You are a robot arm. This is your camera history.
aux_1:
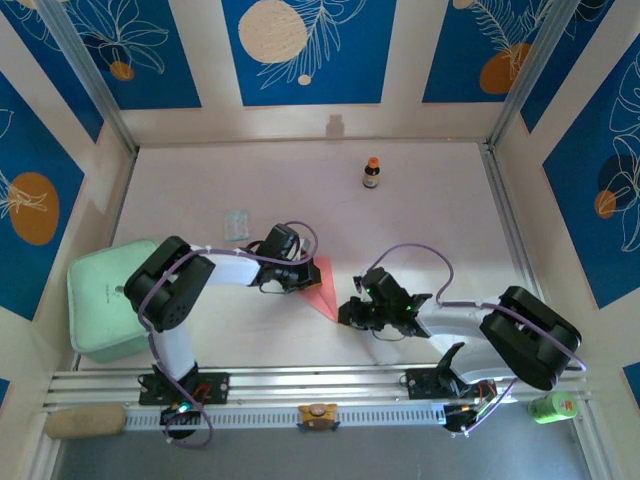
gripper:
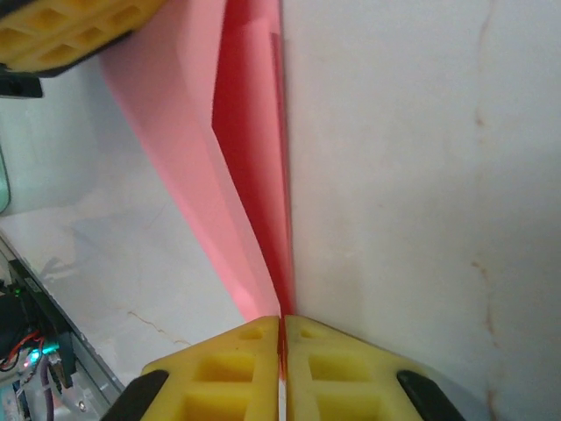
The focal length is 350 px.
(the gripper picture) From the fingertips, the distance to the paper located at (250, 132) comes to five centimetres.
